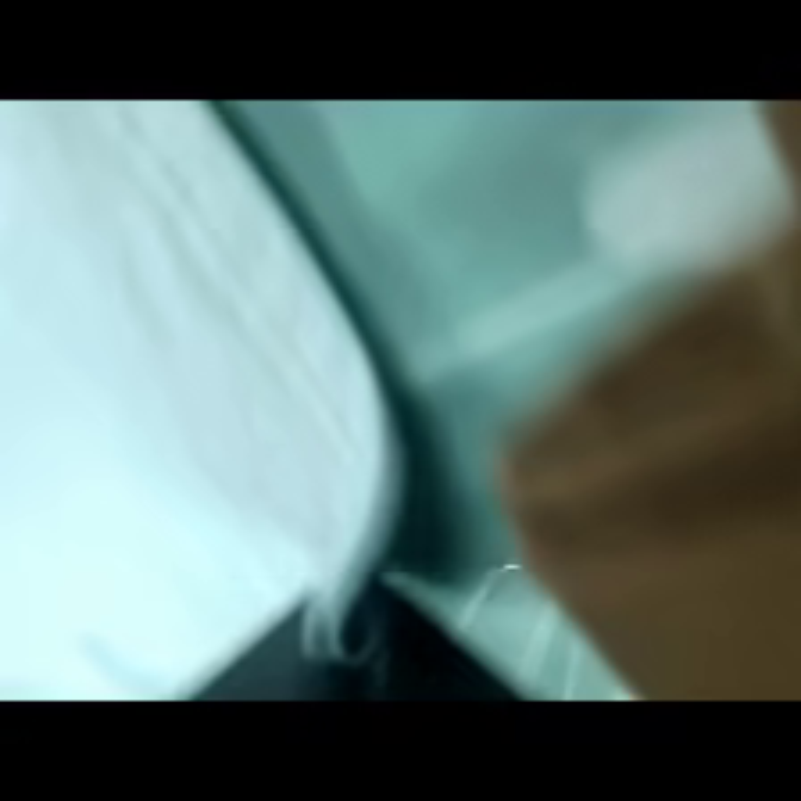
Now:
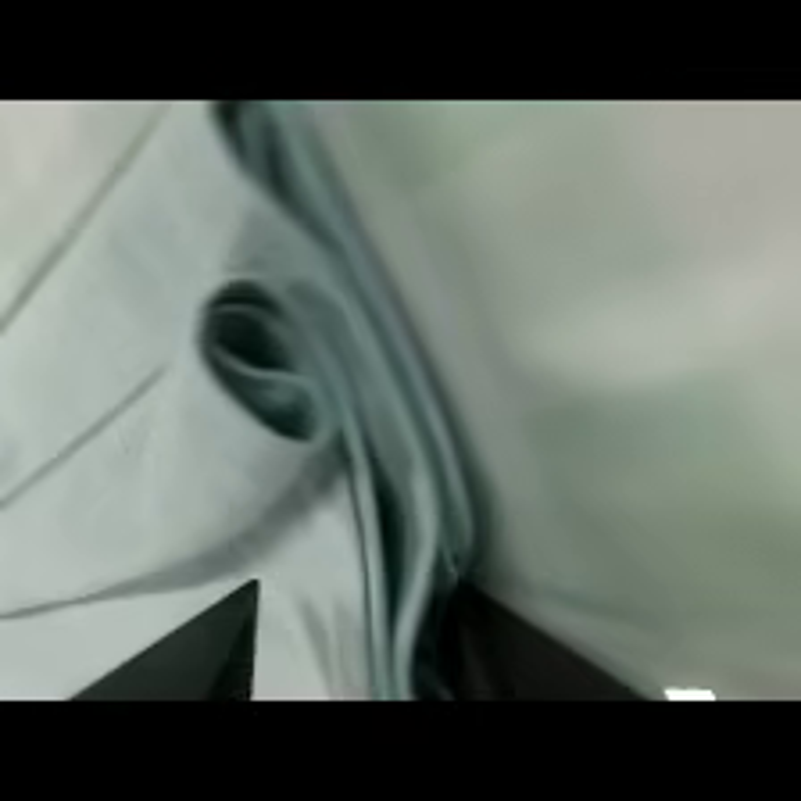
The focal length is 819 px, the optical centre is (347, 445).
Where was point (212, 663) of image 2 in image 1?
on the gripper
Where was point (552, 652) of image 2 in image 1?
on the gripper
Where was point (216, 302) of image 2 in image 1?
out of view
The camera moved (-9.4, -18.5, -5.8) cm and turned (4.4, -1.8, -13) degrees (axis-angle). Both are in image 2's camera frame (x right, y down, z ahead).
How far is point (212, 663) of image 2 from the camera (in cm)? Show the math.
In image 1: it moves with the camera, so can't triangulate
Estimated depth ~ 14.8 cm
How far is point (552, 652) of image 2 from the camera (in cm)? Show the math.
In image 1: it moves with the camera, so can't triangulate
Estimated depth ~ 15.0 cm
